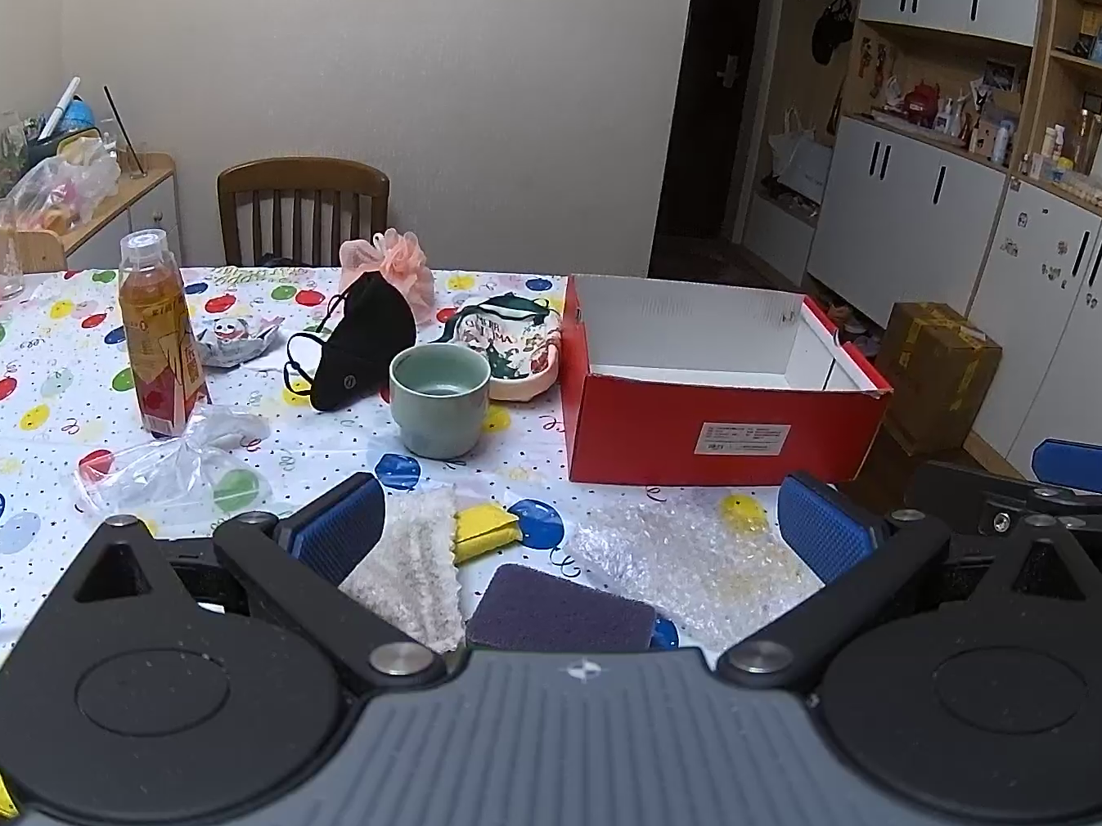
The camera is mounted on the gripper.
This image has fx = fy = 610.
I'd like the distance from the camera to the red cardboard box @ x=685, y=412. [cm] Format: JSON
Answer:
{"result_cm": 48.2}
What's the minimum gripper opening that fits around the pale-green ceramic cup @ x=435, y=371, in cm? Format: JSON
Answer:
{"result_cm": 8.2}
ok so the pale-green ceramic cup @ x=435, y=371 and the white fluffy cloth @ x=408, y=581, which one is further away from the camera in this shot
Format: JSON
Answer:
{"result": "pale-green ceramic cup"}
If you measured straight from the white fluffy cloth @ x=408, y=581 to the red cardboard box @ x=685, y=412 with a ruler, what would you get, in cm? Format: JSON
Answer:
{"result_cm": 24.9}
